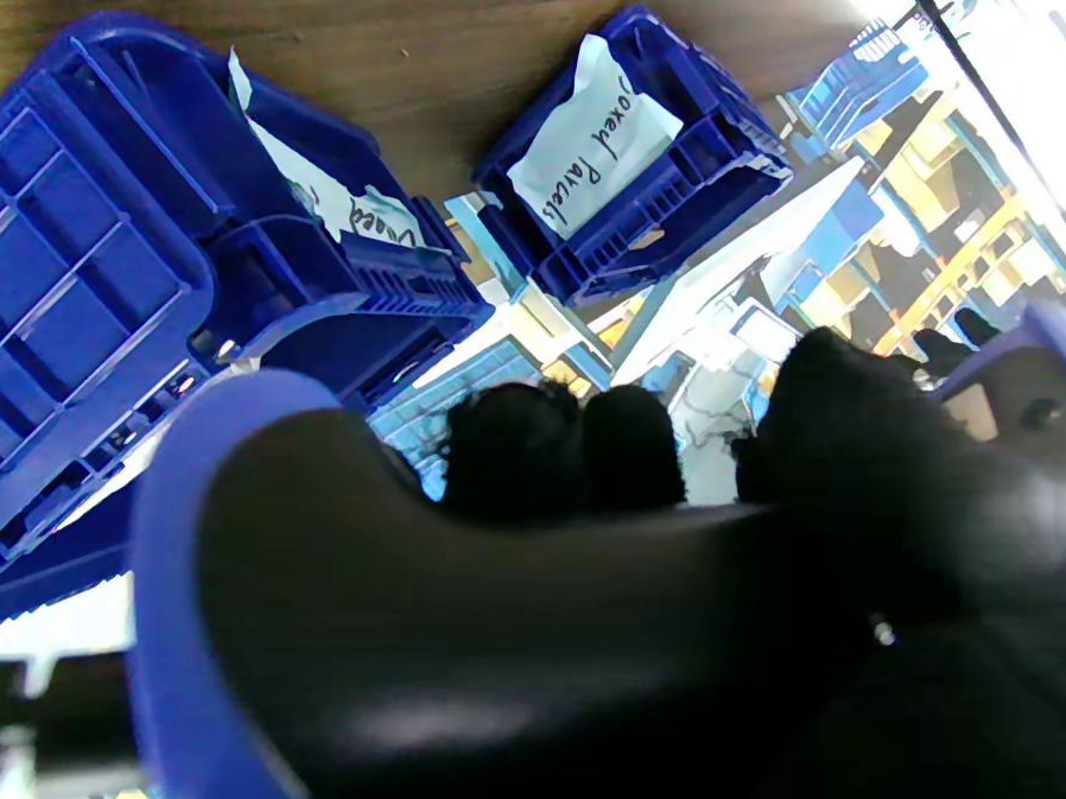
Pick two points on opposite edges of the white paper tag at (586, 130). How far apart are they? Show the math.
Physical size ≈ 12.1 cm
Edge pixels: (519, 194), (633, 86)
Apparent size = √((633 − 519)² + (194 − 86)²) = 157 px
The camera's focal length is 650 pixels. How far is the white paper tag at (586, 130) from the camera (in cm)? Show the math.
Depth = focal length × physical size ÷ apparent size = 650 × 12.1 ÷ 157 = 50.1 cm
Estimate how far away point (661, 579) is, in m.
0.08
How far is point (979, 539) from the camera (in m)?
0.08
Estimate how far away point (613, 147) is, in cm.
49.7
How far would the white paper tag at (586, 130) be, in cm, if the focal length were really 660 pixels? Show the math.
Depth = focal length × physical size ÷ apparent size = 660 × 12.1 ÷ 157 = 50.9 cm
